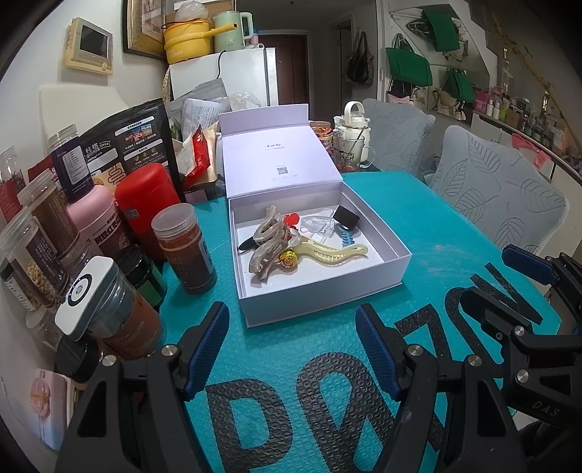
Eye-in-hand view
**I'd like to know the distance between the surface at 215,381 and the surface at 290,56. Report lengths in inches.**
approximately 164.5 in

**Guess how far the surface at 290,56 is from the lens. Report lengths in inches.**
approximately 107.7 in

**depth from camera for the surface at 192,282
Report lengths in inches.**
approximately 11.0 in

**Let me know the depth of the surface at 303,79. Report lengths in inches.**
approximately 120.1 in

**In terms of distance from the camera, does the surface at 456,168 exceed the surface at 215,381?**
yep

**Tell me if the surface at 291,114 is beyond 10 in from the camera.**
yep

